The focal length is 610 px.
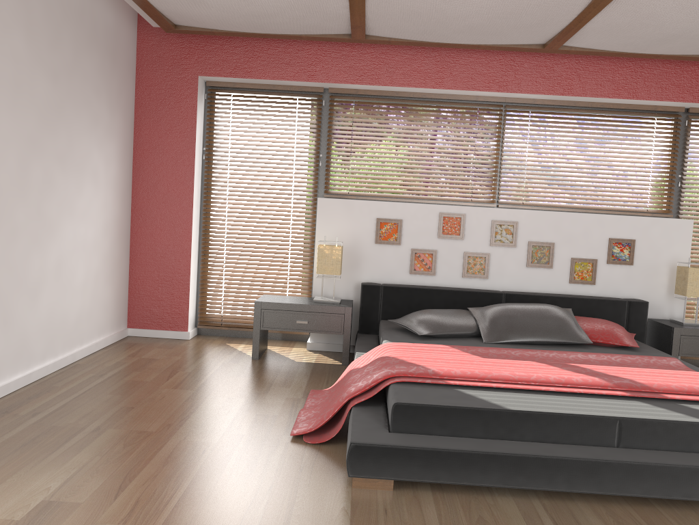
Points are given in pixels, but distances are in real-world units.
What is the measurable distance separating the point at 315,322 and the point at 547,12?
8.21 ft

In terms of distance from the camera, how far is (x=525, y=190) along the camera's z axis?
16.2ft

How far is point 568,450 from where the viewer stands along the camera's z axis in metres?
2.39

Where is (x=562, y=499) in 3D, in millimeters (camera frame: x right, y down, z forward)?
(838, 929, 2377)

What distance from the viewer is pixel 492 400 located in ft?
8.47

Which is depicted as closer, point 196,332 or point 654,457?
point 654,457

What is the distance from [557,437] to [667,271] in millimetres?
2818

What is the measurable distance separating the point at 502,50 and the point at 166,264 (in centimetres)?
308

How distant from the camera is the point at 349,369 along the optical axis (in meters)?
3.47

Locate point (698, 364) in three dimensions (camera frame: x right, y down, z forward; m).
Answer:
(2.90, 0.84, 5.03)

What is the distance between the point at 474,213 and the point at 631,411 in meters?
2.37

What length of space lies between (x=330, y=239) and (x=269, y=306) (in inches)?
30.0

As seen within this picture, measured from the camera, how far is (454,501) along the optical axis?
2.30 metres

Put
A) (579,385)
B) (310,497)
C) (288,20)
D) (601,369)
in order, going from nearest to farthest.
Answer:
(310,497)
(579,385)
(601,369)
(288,20)

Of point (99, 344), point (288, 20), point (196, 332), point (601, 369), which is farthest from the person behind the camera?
point (196, 332)

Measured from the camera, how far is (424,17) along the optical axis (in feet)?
12.4

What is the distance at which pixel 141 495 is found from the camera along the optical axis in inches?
86.8

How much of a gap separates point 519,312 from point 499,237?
0.87 metres

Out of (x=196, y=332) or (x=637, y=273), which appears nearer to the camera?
(x=637, y=273)

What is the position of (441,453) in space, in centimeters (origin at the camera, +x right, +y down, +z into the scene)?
(35, 73, 233)

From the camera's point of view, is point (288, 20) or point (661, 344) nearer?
point (288, 20)

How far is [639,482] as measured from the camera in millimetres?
2307

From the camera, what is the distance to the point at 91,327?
426 cm
